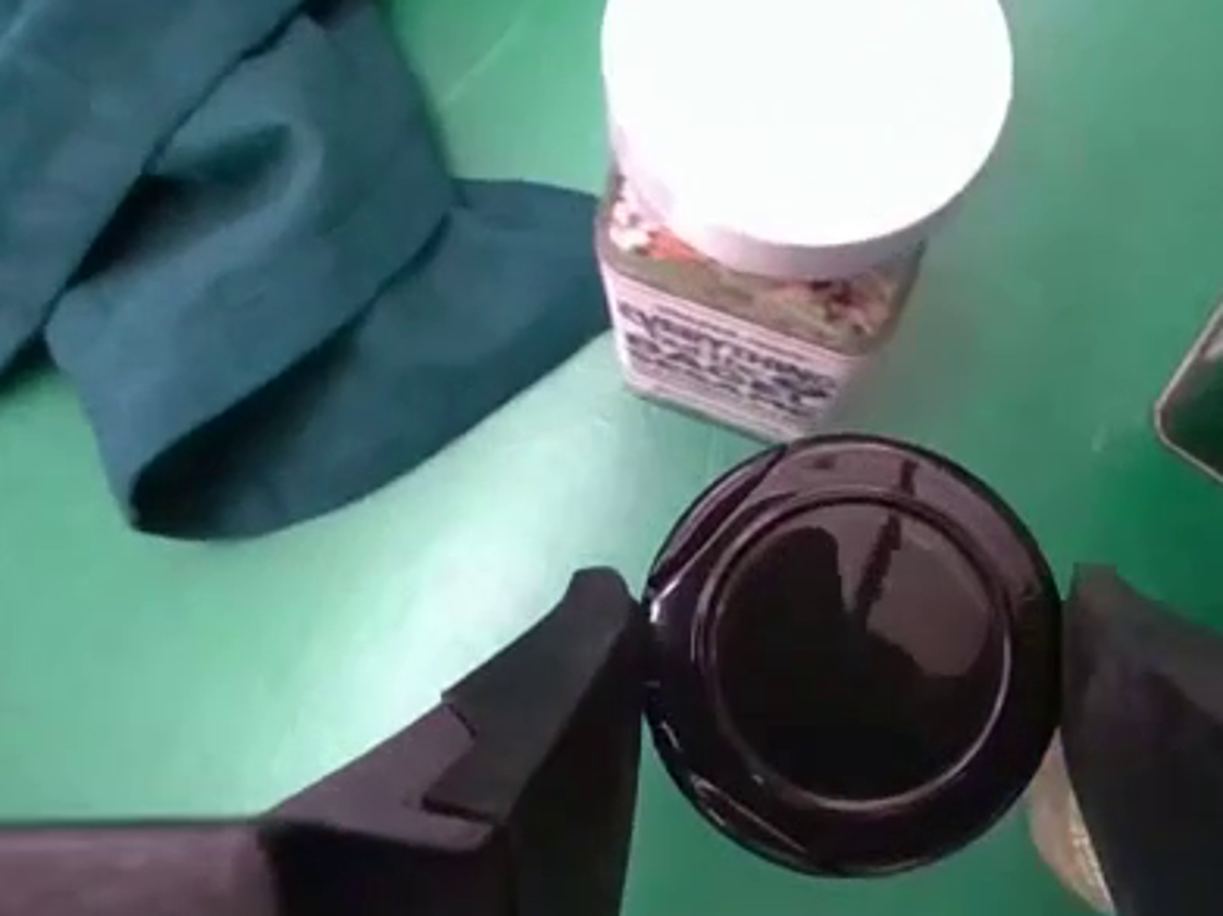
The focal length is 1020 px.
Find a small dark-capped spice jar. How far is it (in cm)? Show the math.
Location: (842, 651)
Opposite edges: (850, 436), (850, 876)
Apparent size = 876 - 436 = 440 px
Real size: about 4.3 cm
Distance = focal length * real size / apparent size = 1020 * 4.3 / 440 = 10.0 cm
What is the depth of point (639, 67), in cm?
10.8
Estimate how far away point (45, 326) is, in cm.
19.1
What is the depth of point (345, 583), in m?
0.20
